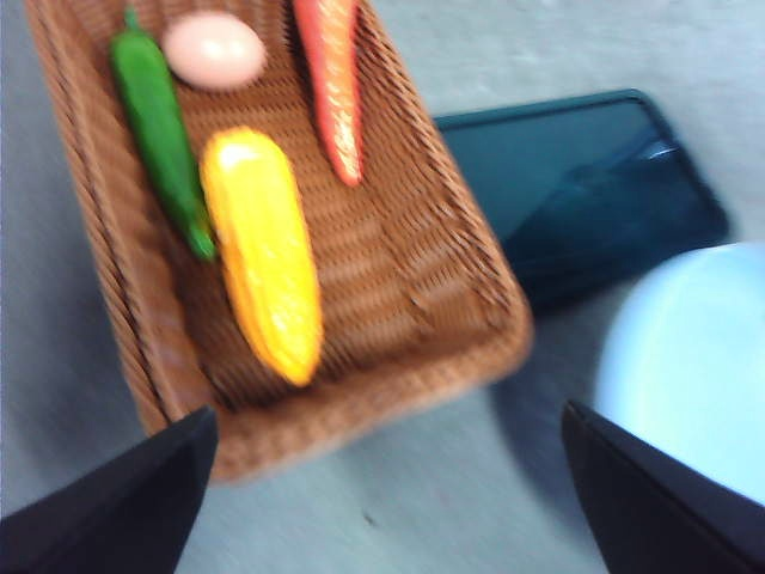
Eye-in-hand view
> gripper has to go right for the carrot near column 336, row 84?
no
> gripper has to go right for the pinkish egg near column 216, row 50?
no
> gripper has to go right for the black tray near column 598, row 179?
yes
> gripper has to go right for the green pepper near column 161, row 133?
no
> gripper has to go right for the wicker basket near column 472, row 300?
yes
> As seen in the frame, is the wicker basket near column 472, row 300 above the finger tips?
yes
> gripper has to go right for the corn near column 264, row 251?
no
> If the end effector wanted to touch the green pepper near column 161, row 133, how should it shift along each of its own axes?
left by 129 mm, up by 45 mm and forward by 211 mm
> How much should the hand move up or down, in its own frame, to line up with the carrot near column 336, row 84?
up by 71 mm
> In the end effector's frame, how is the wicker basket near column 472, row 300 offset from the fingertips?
right by 46 mm, down by 45 mm and forward by 184 mm
